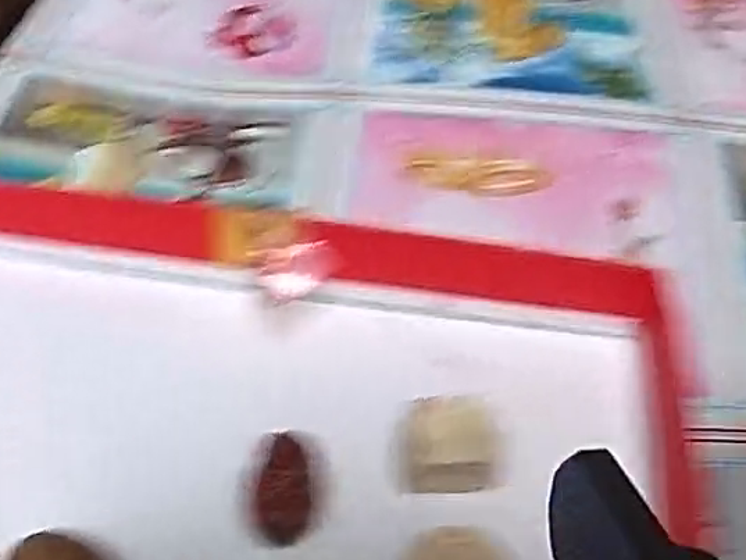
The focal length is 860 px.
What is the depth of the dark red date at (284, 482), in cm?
20.9
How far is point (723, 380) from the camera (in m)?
0.231
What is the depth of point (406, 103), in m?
0.336
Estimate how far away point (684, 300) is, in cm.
25.4
